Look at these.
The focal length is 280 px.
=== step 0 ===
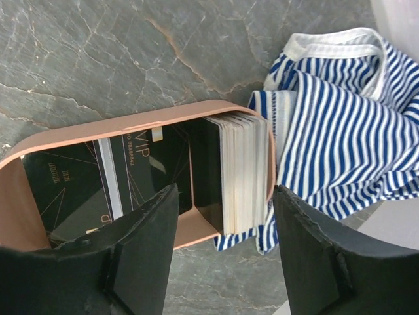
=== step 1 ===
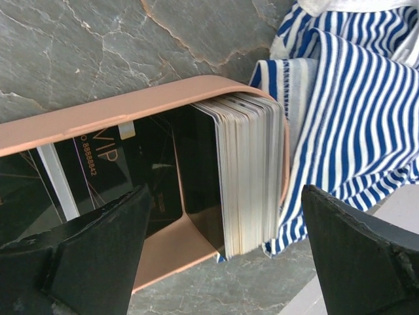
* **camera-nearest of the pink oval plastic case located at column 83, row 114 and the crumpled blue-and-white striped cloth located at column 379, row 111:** the pink oval plastic case
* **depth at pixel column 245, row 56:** 178 mm
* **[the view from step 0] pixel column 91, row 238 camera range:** 81 mm
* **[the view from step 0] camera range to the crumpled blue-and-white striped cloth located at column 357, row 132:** 257 mm
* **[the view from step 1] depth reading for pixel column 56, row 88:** 145 mm
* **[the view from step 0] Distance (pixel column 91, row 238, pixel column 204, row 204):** 154 mm
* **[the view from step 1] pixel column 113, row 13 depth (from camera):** 141 mm
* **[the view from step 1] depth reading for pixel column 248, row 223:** 154 mm
